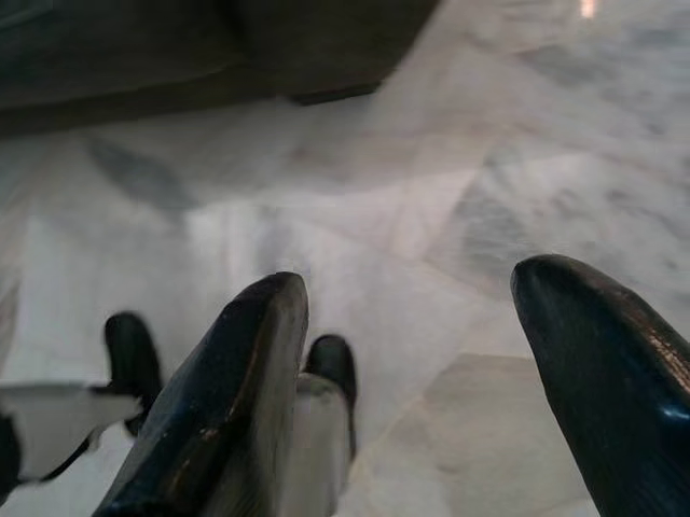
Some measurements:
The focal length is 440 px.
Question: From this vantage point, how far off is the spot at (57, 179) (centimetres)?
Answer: ~75.2 centimetres.

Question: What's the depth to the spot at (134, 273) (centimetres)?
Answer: ~68.1 centimetres.

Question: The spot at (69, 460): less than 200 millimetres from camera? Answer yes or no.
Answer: No.

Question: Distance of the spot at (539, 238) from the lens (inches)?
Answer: ~25.3 inches.

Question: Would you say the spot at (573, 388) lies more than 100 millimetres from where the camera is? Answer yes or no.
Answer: No.

